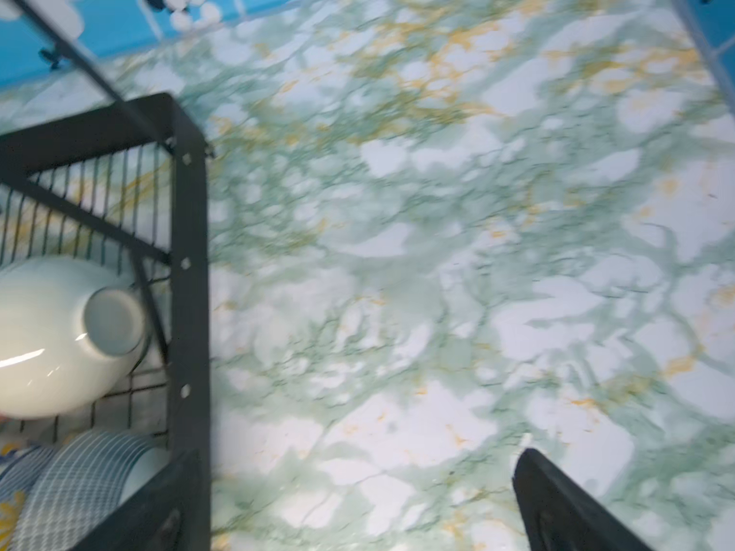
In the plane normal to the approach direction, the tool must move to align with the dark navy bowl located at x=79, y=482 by 0.156 m to the left and 0.090 m down.
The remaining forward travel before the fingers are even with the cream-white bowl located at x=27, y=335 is 0.107 m.
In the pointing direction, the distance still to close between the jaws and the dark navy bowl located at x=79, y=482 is 0.054 m.
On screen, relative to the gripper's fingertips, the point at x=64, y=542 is lower.
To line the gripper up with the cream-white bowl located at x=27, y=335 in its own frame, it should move 0.207 m to the left and 0.032 m down.
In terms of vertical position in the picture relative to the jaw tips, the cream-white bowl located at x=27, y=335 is further up.
